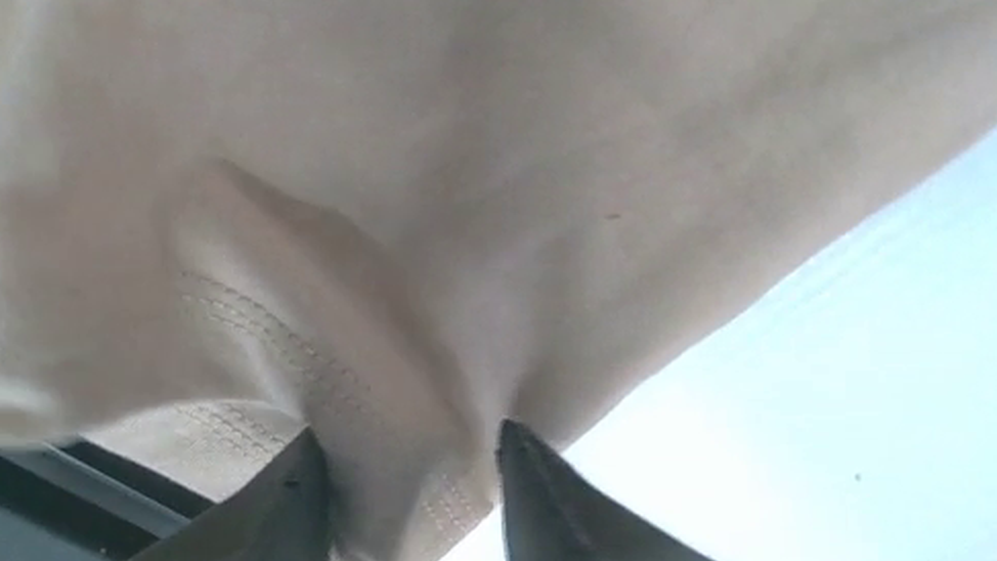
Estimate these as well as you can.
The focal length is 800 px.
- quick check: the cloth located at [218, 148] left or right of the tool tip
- Left
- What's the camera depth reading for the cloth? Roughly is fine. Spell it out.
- Thirteen centimetres
